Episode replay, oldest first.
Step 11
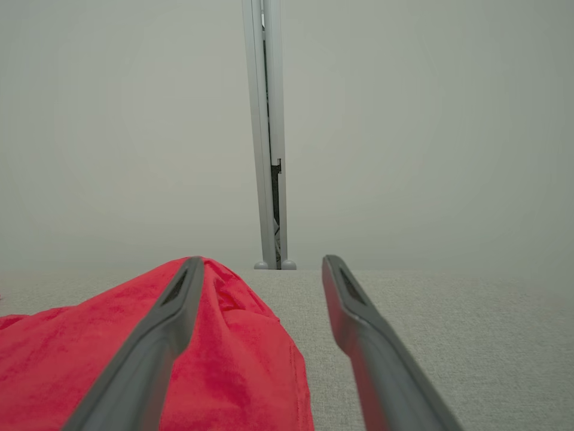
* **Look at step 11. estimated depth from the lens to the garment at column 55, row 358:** 25 cm
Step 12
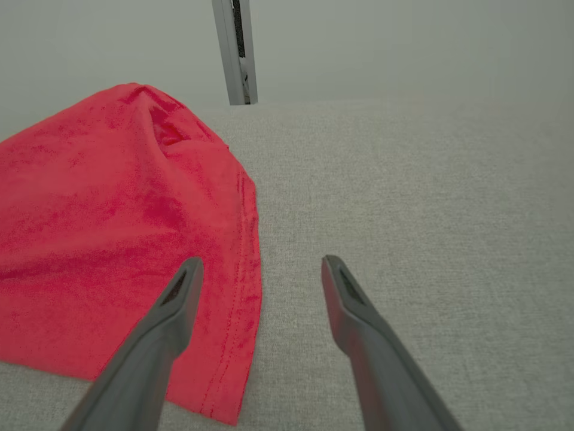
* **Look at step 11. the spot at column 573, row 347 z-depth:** 30 cm
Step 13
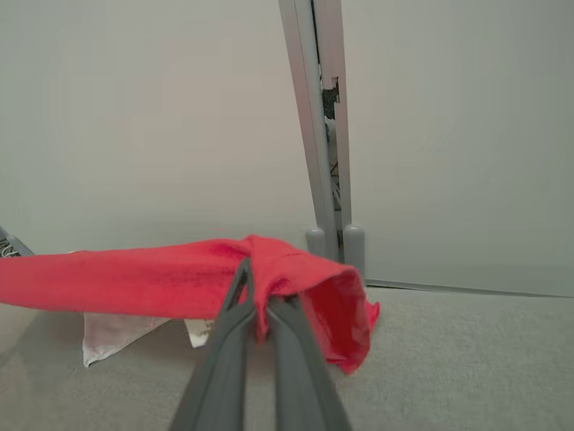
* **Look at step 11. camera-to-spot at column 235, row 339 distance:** 26 cm
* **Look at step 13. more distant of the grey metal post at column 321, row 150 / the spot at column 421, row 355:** the grey metal post at column 321, row 150
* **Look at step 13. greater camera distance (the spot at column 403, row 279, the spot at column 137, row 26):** the spot at column 403, row 279
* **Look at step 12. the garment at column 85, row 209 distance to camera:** 22 cm
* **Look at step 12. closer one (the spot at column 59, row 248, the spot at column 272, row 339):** the spot at column 272, row 339
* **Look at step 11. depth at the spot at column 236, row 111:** 66 cm
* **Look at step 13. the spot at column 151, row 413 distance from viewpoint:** 23 cm
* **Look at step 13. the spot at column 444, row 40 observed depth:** 37 cm
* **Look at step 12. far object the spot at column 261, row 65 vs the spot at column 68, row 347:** the spot at column 261, row 65
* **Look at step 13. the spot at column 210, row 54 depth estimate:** 42 cm
